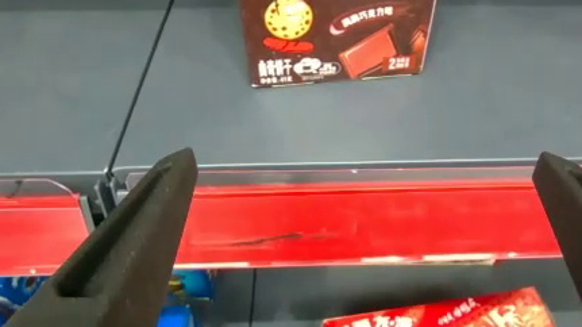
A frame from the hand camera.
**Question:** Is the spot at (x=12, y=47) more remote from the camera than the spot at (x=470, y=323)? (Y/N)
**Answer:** N

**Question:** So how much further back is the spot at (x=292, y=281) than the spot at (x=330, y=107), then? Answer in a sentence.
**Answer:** Along the optical axis, the spot at (x=292, y=281) is offset behind the spot at (x=330, y=107) by 0.380 metres.

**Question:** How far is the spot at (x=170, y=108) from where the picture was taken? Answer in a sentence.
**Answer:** The spot at (x=170, y=108) has a depth from the camera of 0.238 metres.

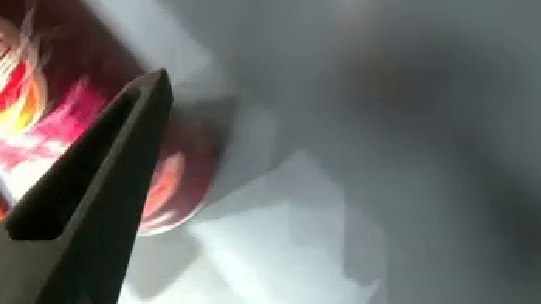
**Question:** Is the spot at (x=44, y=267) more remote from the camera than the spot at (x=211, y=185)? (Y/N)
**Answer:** N

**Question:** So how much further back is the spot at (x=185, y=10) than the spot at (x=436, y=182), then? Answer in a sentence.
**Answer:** Along the optical axis, the spot at (x=185, y=10) is offset behind the spot at (x=436, y=182) by 0.059 metres.

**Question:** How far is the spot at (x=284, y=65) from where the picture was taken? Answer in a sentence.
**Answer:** The spot at (x=284, y=65) has a depth from the camera of 0.303 metres.

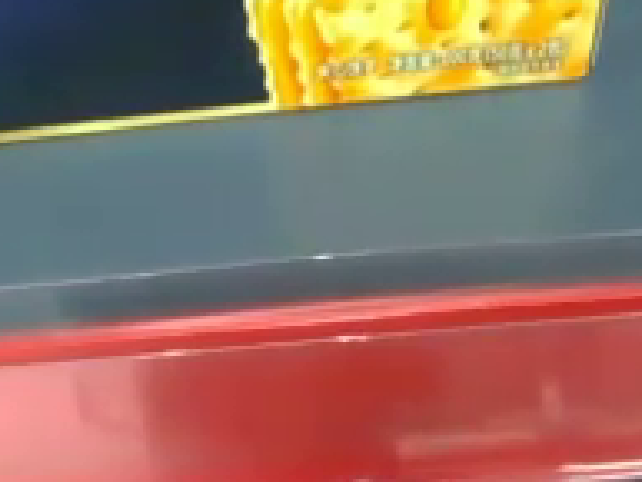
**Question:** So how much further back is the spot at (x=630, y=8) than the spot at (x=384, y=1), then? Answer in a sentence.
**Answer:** Along the optical axis, the spot at (x=630, y=8) is offset behind the spot at (x=384, y=1) by 0.036 metres.

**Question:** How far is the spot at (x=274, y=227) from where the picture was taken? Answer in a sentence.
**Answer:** The spot at (x=274, y=227) has a depth from the camera of 0.203 metres.

